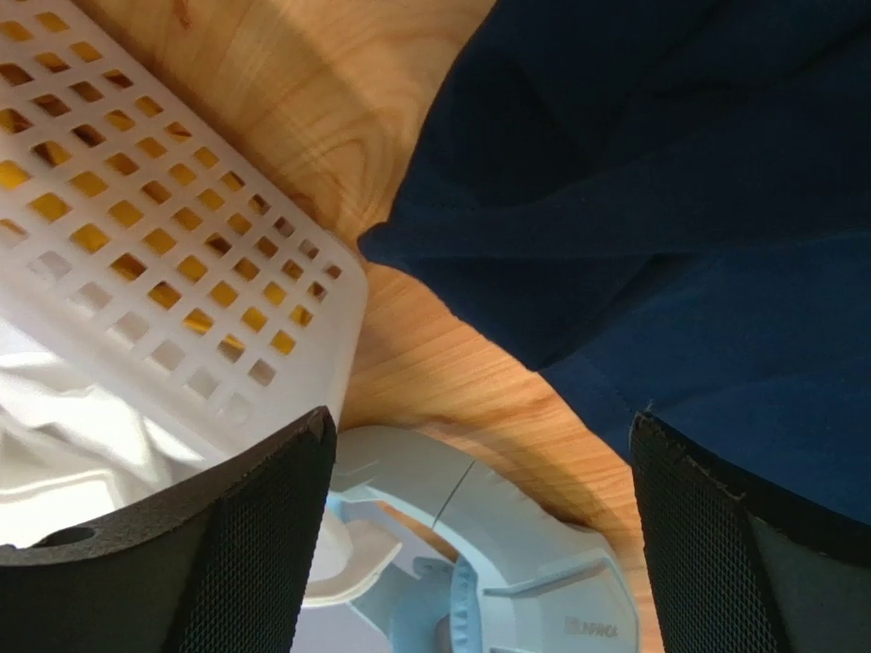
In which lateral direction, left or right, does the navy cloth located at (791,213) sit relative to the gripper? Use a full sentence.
Measured against the claw, the navy cloth located at (791,213) lies right.
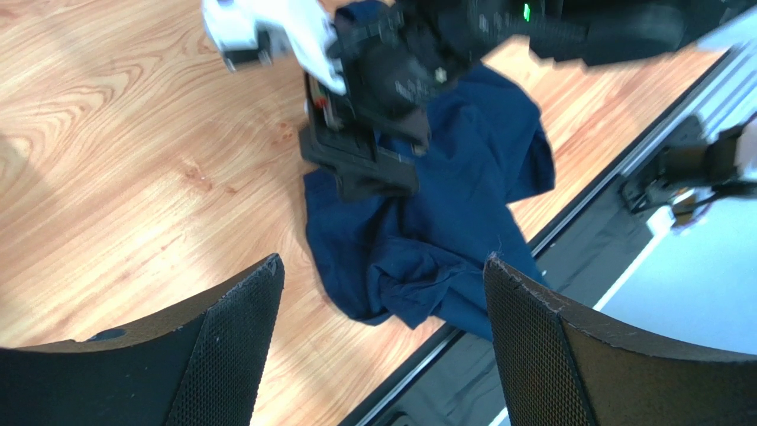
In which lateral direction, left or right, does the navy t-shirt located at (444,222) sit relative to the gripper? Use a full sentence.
Measured against the claw, the navy t-shirt located at (444,222) lies right.
